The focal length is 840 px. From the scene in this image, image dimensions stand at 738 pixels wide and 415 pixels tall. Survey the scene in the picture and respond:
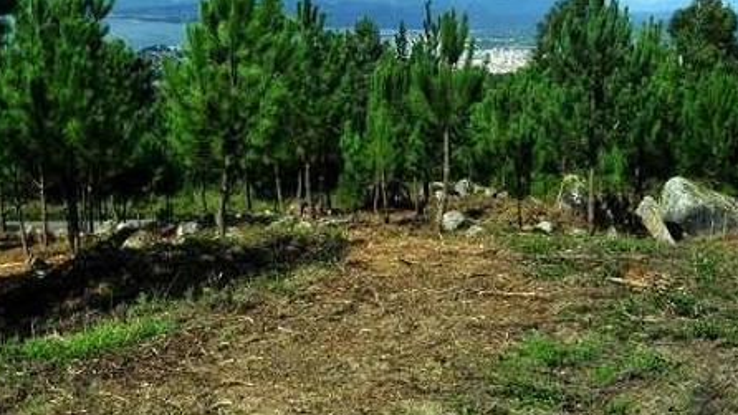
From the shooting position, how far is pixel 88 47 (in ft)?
69.8

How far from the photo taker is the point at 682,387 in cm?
995

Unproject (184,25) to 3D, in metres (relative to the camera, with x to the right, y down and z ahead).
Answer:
(-5.12, -5.06, 23.02)

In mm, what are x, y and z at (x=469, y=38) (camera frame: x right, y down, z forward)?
(3475, -5866, 28836)

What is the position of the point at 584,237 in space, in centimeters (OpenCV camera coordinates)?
(529, 72, 2062)

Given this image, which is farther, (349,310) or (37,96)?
(37,96)

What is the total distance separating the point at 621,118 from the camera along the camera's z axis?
88.8 feet

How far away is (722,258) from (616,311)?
19.0ft

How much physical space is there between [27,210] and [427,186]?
118 ft

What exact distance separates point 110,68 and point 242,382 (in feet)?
53.5

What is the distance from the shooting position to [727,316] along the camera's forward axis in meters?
12.9

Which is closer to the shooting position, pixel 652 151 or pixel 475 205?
pixel 652 151

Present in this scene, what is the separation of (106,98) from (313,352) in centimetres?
1274

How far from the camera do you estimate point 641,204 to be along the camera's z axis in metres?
33.3

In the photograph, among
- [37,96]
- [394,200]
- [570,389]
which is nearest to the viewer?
[570,389]

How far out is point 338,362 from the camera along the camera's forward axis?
35.8 feet

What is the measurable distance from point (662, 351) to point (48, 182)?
22755mm

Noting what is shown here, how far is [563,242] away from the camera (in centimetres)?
1861

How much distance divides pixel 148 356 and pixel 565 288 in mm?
6883

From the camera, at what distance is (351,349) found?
449 inches

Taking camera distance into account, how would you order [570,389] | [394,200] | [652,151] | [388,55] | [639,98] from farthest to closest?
[394,200] → [388,55] → [652,151] → [639,98] → [570,389]

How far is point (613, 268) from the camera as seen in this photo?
51.5 feet

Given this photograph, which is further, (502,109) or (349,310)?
(502,109)
